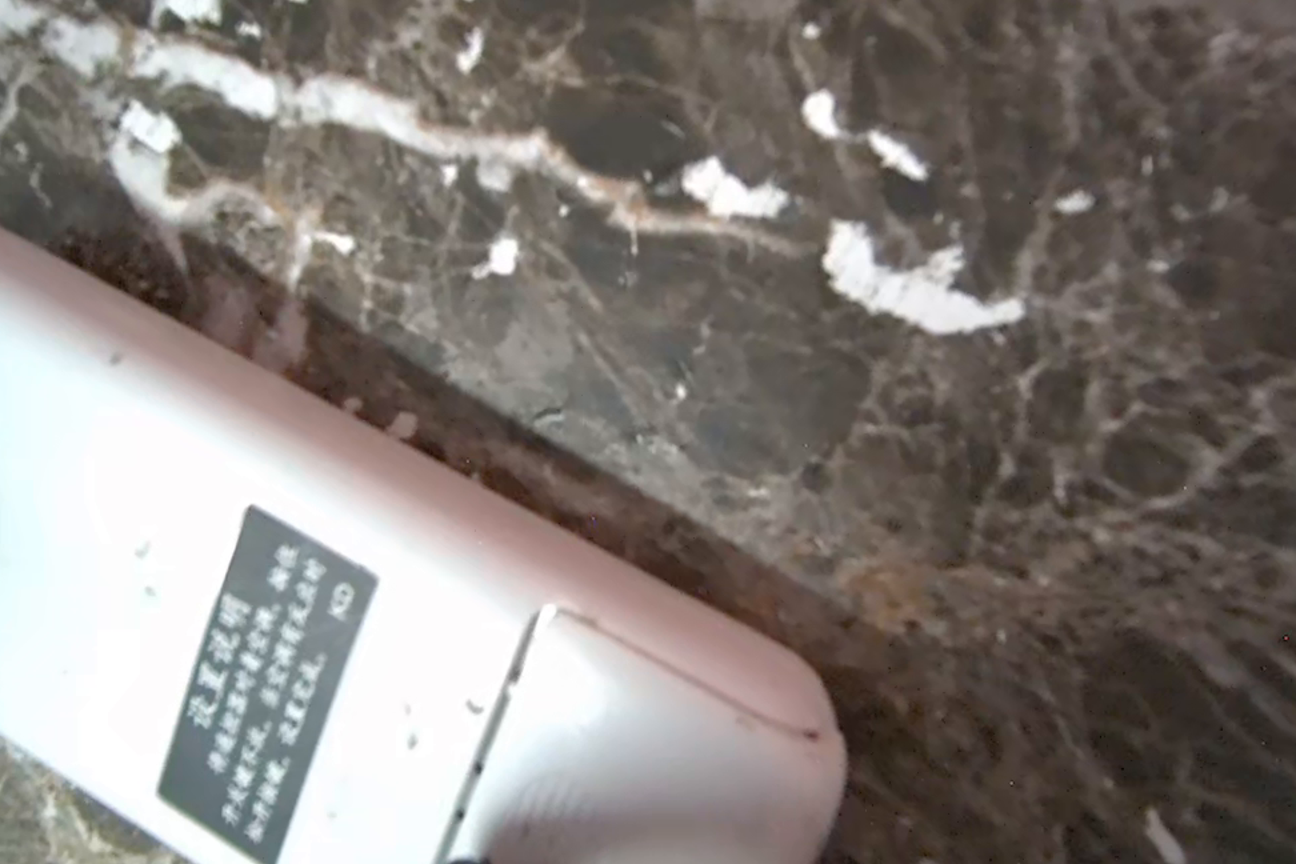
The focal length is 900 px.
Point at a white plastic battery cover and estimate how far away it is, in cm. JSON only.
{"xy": [43, 459], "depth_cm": 10.5}
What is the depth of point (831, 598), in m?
0.102
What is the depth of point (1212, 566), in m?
0.091
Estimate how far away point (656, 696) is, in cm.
9.0
